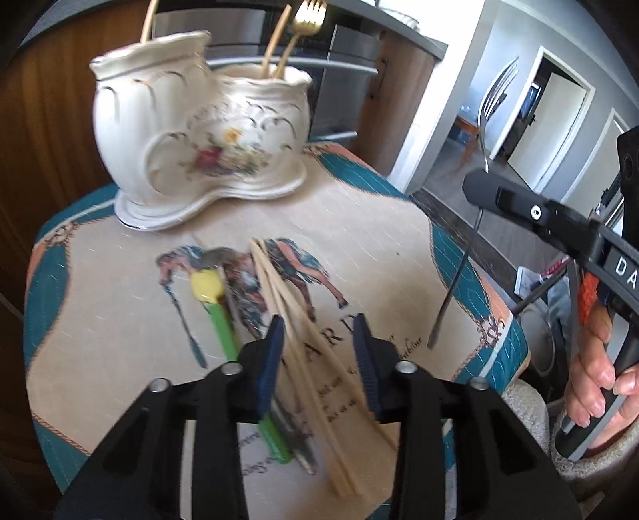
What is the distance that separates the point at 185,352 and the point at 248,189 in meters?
0.137

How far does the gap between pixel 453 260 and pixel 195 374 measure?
0.246 metres

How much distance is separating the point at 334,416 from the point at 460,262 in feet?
0.642

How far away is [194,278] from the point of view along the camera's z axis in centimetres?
15.9

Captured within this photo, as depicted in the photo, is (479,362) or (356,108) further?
(356,108)

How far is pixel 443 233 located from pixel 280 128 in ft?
0.674

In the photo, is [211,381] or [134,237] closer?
[211,381]

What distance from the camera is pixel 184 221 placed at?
189mm

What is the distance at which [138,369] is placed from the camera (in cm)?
11.2

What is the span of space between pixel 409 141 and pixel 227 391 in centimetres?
121.1

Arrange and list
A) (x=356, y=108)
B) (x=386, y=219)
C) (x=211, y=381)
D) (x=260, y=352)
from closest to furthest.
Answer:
1. (x=211, y=381)
2. (x=260, y=352)
3. (x=386, y=219)
4. (x=356, y=108)

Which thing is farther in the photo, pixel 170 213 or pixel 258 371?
pixel 170 213

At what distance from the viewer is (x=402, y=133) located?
961 mm

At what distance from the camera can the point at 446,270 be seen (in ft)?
0.708

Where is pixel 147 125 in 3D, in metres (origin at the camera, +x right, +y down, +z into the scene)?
(-0.099, -0.078, 0.100)

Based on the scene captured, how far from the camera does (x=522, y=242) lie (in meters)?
1.365

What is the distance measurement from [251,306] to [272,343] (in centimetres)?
7.0

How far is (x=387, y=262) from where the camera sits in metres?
0.207

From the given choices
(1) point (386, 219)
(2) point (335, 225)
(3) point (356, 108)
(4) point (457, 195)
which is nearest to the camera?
(2) point (335, 225)

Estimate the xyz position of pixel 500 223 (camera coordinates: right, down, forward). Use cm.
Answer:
(131.7, -26.4, 142.1)

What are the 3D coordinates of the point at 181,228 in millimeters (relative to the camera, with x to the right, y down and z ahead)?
(-116, -27, 184)

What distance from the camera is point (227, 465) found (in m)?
0.040

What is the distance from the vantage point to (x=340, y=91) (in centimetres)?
54.8
